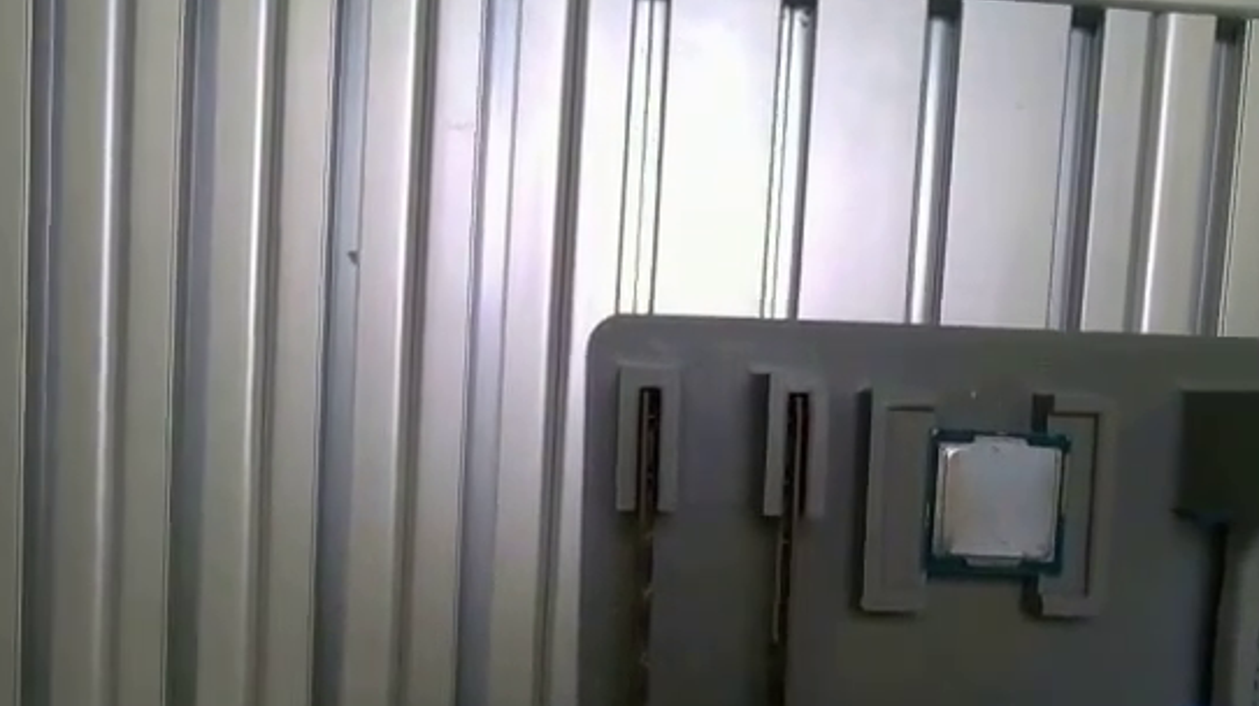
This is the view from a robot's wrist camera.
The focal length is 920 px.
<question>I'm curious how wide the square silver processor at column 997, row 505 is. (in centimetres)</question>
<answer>approx. 3.2 centimetres</answer>
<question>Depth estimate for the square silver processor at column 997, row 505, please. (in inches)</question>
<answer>approx. 9.2 inches</answer>
